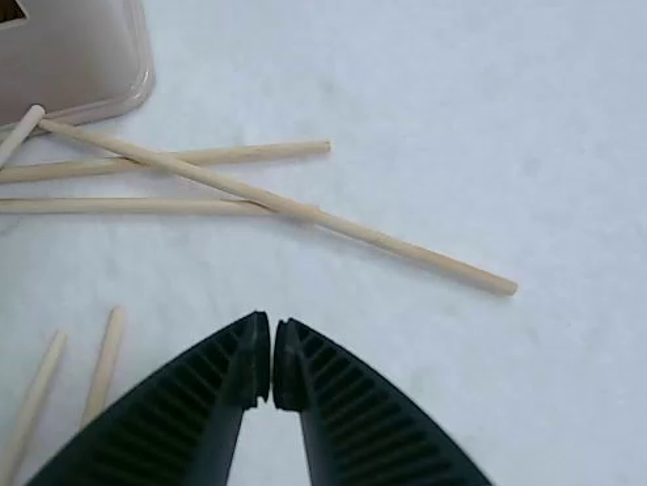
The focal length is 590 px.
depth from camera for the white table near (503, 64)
It's 24.4 centimetres away.
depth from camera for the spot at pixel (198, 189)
It's 23.3 centimetres away.
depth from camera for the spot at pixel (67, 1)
It's 19.6 centimetres away.
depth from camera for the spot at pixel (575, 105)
It's 23.4 centimetres away.
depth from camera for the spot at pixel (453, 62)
It's 24.7 centimetres away.
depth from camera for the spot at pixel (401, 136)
It's 23.4 centimetres away.
